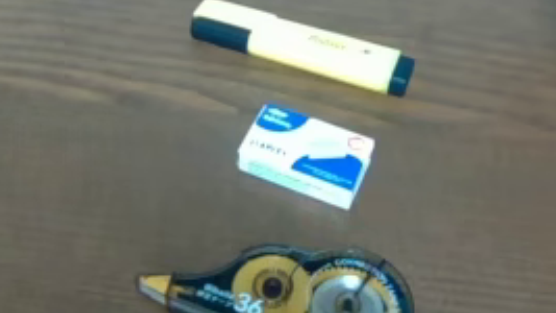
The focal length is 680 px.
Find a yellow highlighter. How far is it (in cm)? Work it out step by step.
Pixel: (230, 26)
Endpoints: (195, 15), (409, 77)
Apparent size = √((409 - 195)² + (77 - 15)²) = 223 px
Actual size ≈ 11.4 cm
Distance from the camera = focal length × actual size / apparent size = 680 × 11.4 / 223 = 34.8 cm
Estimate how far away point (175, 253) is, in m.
0.27
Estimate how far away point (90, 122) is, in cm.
31.6
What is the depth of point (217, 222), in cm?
27.9
